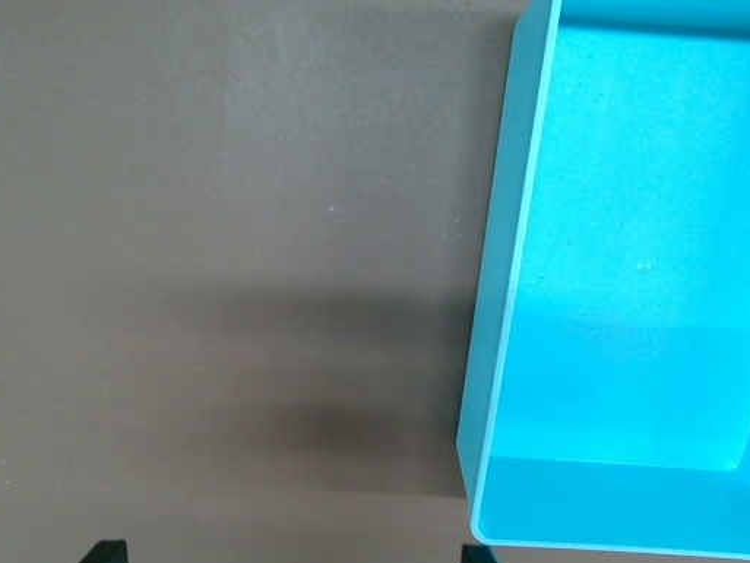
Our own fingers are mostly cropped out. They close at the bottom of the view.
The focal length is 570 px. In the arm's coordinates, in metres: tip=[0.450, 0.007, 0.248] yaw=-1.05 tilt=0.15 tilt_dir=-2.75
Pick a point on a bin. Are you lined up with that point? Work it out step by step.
Bin: at (639, 263)
Going straight down, the gripper lands at: (324, 345)
Offset right in the picture ~ 0.218 m
Offset up in the picture ~ 0.057 m
Picture right, in the arm's axes = (cos(yaw), sin(yaw)) = (cos(-1.05), sin(-1.05)) = (0.498, -0.867)
Picture up, in the arm's axes = (-sin(yaw), cos(yaw)) = (0.867, 0.498)
Move = offset right * picture right + offset up * picture up = 0.218 * (0.498, -0.867) + 0.057 * (0.867, 0.498) = (0.158, -0.161) m
Target = tip + move = (0.450, 0.007) + (0.158, -0.161) = (0.608, -0.154) m
Length of the move = sqrt(0.158**2 + (-0.161)**2) = 0.226 m
Lined up (within 0.02 m)? 0.226 >= 0.02, so no
